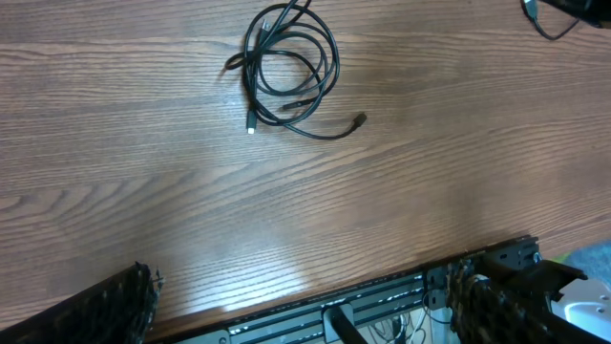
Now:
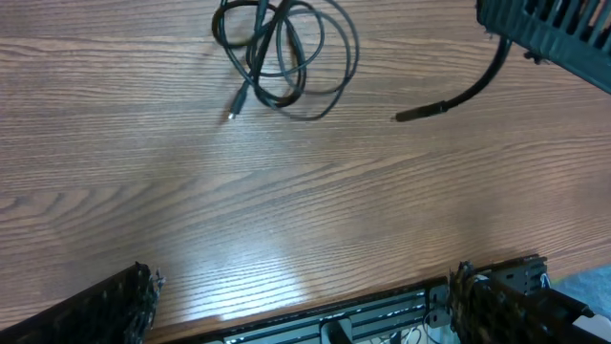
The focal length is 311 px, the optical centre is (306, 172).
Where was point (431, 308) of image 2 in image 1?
[429, 289]
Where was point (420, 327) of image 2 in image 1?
[420, 309]
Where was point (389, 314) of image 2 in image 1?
[388, 299]
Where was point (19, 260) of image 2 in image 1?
[25, 258]
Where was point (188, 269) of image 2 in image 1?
[190, 262]
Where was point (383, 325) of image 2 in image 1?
[384, 309]
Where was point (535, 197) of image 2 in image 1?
[522, 179]
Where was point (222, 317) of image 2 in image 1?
[226, 308]
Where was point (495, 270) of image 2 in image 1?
[488, 251]
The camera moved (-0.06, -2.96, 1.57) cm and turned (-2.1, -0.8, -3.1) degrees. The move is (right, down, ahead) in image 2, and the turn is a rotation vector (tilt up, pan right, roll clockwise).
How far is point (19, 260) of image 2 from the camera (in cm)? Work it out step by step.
In image 1: (25, 258)
Lens distortion: small
Corrected for the turn = (25, 258) rotated by (2.1, 0.8, 3.1) degrees = (31, 230)
Disparity in y = 230 - 260 = -30 px
Pixels from centre = 230 - 172 = 58 px
Depth = (focal length * move down - pixels from centre * move ahead) / disparity = (311 * (-2.96) - 58 * 1.57) / (-30) = (-920.56 - 91.06) / (-30) = -1011.62 / (-30) = 33.7 cm
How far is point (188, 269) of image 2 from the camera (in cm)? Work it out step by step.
In image 1: (190, 262)
Lens distortion: small
Corrected for the turn = (190, 262) rotated by (2.1, 0.8, 3.1) degrees = (192, 243)
Disparity in y = 243 - 269 = -26 px
Pixels from centre = 243 - 172 = 71 px
Depth = (focal length * move down - pixels from centre * move ahead) / disparity = (311 * (-2.96) - 71 * 1.57) / (-26) = (-920.56 - 111.47) / (-26) = -1032.03 / (-26) = 39.7 cm
